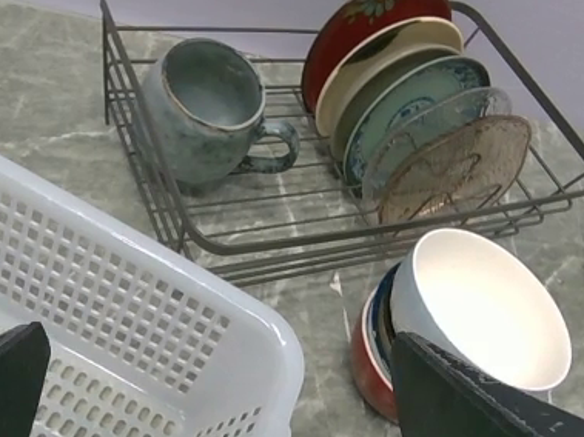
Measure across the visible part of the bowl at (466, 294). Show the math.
Actual span ≈ 12.2 cm
Edges: (401, 266), (571, 347)
Span in the image = √((571 − 401)² + (347 − 266)²) = 188 px
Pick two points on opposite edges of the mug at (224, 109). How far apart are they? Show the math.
Actual span ≈ 8.9 cm
Edges: (157, 143), (264, 90)
Span in the image = √((264 − 157)² + (143 − 90)²) = 119 px
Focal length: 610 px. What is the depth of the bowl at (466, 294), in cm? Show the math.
Depth = focal length × actual span ÷ span in the image = 610 × 12.2 ÷ 188 = 39.6 cm
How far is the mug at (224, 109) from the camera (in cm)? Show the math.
Depth = focal length × actual span ÷ span in the image = 610 × 8.9 ÷ 119 = 45.6 cm
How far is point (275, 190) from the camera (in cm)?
55.1
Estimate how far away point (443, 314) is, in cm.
38.9
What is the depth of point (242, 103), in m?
0.464
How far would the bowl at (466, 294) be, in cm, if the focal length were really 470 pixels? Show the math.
Depth = focal length × actual span ÷ span in the image = 470 × 12.2 ÷ 188 = 30.5 cm
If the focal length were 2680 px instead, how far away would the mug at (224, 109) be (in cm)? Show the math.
Depth = focal length × actual span ÷ span in the image = 2680 × 8.9 ÷ 119 = 200.4 cm
